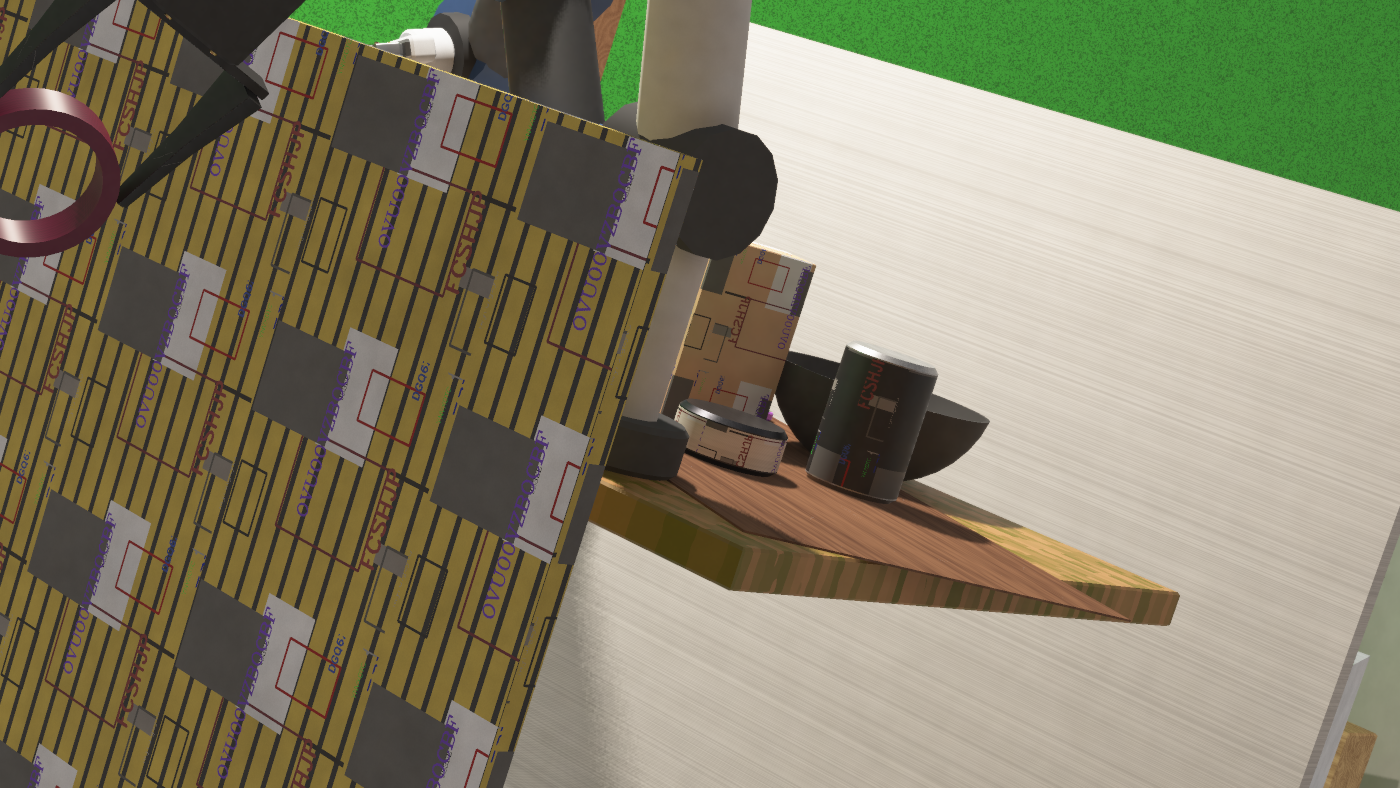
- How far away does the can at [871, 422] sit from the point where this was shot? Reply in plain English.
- 1.89 metres.
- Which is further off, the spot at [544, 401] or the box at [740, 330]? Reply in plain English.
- Probably the box at [740, 330].
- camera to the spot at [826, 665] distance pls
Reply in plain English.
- I'd estimate 2.55 metres.
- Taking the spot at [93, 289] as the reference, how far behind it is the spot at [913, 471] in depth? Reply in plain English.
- 0.36 metres behind.
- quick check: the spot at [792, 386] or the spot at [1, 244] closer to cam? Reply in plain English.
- The nearer one is the spot at [1, 244].
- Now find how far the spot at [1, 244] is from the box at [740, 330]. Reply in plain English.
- About 0.74 metres apart.
